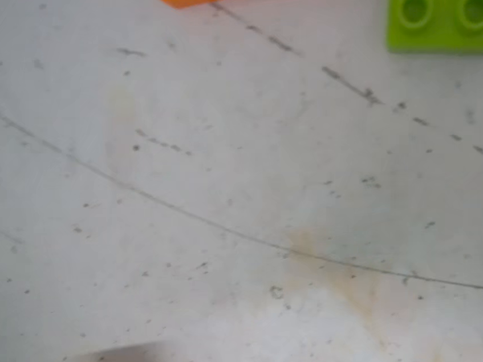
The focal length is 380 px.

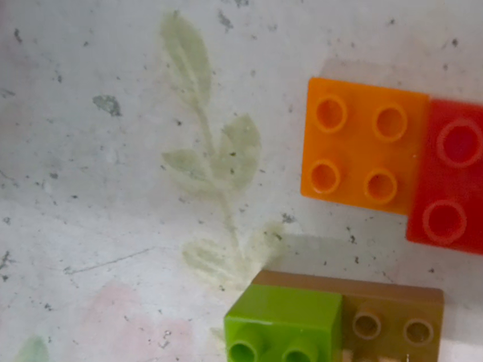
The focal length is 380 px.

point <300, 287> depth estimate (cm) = 12.3
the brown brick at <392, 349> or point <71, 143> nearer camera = brown brick at <392, 349>
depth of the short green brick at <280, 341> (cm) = 10.7
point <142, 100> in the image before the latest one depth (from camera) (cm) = 15.3
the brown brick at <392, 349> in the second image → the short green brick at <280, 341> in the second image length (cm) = 3.8
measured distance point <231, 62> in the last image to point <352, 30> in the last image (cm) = 3.7
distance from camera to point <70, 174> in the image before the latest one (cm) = 16.9
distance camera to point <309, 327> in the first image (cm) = 13.5
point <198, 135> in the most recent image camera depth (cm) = 13.5
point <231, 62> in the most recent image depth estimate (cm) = 12.5
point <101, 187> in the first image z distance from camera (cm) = 16.4
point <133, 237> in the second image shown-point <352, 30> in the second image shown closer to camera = point <352, 30> in the second image shown
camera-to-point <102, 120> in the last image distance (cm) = 14.9
